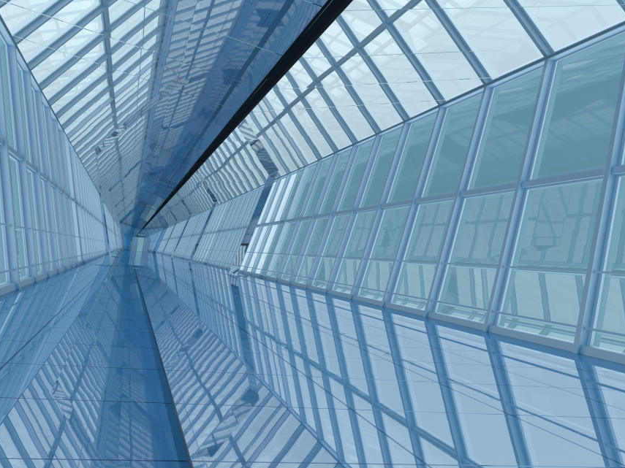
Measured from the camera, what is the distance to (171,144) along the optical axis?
60.7 ft

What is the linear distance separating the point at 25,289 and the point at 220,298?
131 inches

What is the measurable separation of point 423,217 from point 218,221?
1548 cm

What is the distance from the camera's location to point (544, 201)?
42.2 metres

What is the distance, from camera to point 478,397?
4.71 meters

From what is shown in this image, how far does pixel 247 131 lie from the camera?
14858 millimetres

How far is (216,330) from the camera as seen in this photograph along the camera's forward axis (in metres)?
7.14

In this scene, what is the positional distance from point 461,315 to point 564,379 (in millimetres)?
31517

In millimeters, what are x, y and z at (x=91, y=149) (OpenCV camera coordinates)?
(-8645, -3187, 24062)

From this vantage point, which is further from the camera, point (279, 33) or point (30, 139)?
point (30, 139)

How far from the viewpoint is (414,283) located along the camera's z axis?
1358 inches

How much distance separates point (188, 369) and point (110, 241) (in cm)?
3982

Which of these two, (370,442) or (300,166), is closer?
(370,442)

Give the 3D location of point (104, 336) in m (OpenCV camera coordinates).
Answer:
(-1.84, 0.88, 5.90)

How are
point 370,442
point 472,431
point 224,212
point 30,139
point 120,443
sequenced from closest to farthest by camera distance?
point 120,443
point 370,442
point 472,431
point 30,139
point 224,212

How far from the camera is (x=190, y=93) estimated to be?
12.0 m

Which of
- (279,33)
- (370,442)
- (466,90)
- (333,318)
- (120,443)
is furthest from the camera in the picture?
(466,90)

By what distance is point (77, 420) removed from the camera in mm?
3174

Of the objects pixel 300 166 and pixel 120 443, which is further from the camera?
pixel 300 166

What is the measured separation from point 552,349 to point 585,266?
38.1 meters

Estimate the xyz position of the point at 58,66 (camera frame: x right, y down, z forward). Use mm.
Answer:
(-5409, -3446, 12594)

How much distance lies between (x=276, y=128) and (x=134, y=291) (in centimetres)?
523

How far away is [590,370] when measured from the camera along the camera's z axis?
666 centimetres
